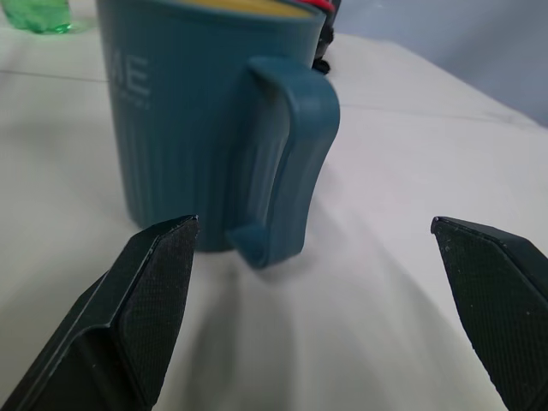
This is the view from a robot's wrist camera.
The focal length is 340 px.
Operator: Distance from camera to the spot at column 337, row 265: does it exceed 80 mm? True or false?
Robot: true
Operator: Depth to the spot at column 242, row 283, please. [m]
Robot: Estimated at 0.137 m.
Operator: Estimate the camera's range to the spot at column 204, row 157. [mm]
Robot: 121 mm, roughly.
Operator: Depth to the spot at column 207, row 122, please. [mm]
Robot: 112 mm, roughly.
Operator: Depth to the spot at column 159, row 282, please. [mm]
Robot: Close to 72 mm.
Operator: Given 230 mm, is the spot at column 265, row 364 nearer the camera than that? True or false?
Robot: true
